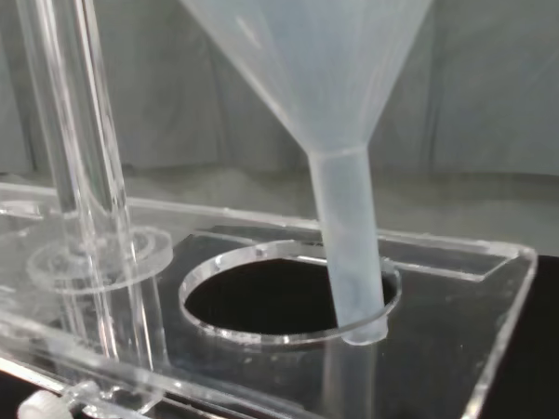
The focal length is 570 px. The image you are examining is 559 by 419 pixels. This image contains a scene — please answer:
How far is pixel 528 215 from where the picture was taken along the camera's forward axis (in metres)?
1.037

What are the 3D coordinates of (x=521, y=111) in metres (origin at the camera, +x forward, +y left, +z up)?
(0.870, -0.369, 0.151)

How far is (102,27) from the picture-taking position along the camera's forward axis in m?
1.204

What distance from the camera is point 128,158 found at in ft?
4.399

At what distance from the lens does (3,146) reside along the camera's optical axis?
1.431 meters

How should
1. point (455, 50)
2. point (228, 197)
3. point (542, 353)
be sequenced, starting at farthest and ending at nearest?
point (228, 197), point (455, 50), point (542, 353)

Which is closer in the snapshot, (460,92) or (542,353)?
(542,353)

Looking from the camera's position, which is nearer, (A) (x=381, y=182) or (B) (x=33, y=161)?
(A) (x=381, y=182)

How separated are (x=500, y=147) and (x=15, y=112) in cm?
109.8

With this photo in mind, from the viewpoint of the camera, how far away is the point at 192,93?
1195 millimetres

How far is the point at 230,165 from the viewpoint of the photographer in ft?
4.084

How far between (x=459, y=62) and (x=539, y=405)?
0.645 metres

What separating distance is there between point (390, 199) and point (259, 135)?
0.979 feet

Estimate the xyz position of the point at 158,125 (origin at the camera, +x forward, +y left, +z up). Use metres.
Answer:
(1.264, 0.268, 0.186)

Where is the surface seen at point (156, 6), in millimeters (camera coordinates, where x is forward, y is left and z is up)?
(1134, 243, 405)

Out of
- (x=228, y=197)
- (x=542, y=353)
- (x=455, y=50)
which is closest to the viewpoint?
(x=542, y=353)

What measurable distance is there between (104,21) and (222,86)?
0.290 m

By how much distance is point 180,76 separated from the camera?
118.6cm

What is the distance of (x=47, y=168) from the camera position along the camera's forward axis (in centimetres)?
144.0

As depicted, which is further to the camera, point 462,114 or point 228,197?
point 228,197

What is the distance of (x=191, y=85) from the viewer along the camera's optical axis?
46.66 inches

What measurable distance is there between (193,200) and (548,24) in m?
0.866

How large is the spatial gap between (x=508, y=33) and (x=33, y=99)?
104.9 centimetres
